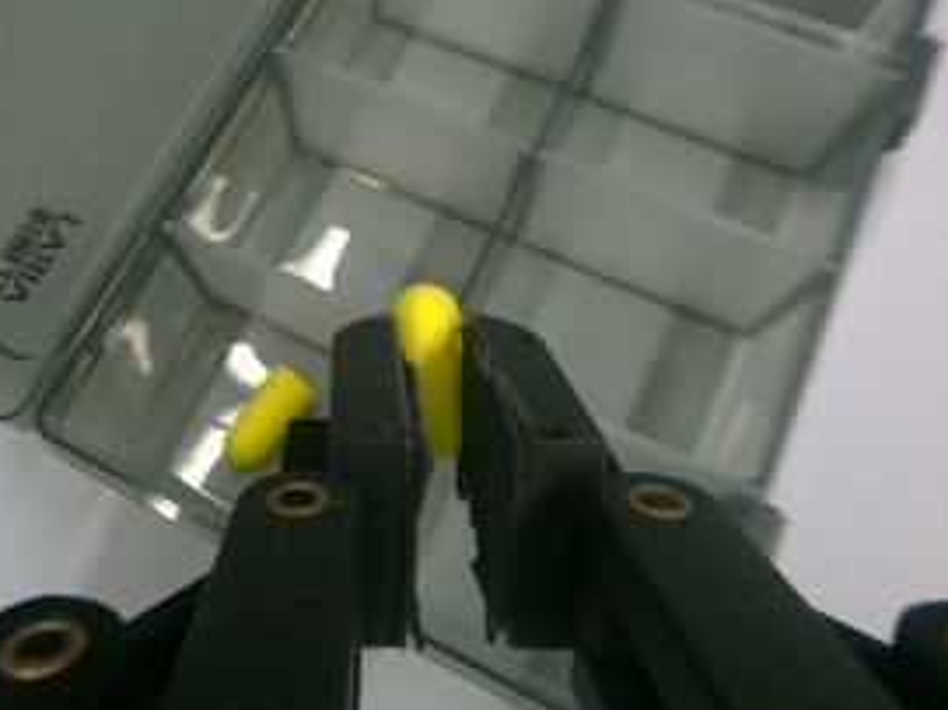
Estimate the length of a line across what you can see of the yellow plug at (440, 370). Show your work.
Real size: about 2.1 cm
Endpoints: (420, 286), (460, 449)
Apparent size = sqrt((460 - 420)^2 + (449 - 286)^2) = 168 px
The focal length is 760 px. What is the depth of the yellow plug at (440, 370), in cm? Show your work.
Distance = focal length * real size / apparent size = 760 * 2.1 / 168 = 9.5 cm
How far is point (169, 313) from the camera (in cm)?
18.3
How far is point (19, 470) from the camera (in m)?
0.187
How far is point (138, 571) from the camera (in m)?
0.178
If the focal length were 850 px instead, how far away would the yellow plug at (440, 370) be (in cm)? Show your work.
Distance = focal length * real size / apparent size = 850 * 2.1 / 168 = 10.6 cm
